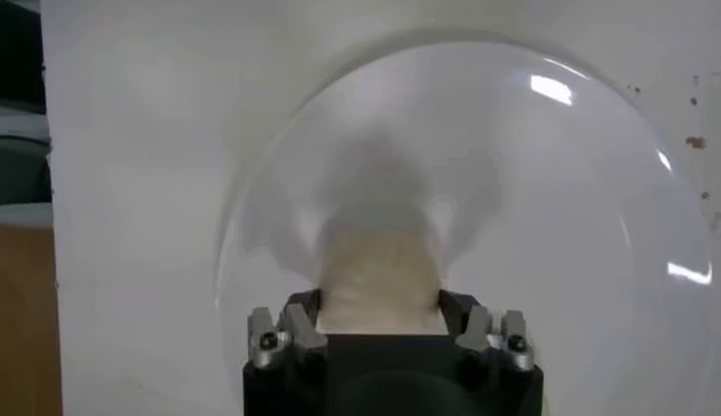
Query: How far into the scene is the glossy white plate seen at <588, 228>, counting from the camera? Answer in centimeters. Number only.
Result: 25.9
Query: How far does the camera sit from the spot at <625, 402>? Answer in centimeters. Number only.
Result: 26.0
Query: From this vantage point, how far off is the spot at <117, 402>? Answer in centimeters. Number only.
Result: 23.6
